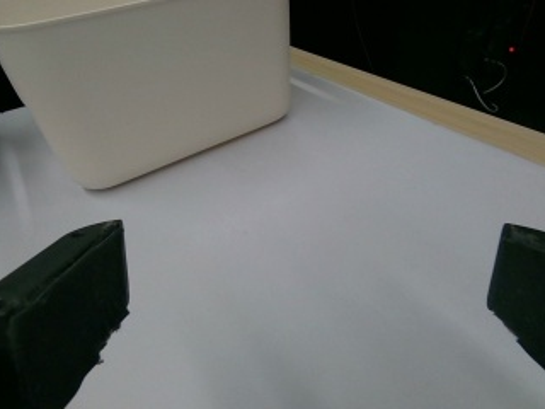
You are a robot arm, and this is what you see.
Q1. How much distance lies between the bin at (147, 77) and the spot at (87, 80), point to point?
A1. 1.8 inches

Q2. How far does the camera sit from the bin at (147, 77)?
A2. 11.9 inches

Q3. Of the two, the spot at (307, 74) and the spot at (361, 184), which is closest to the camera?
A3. the spot at (361, 184)

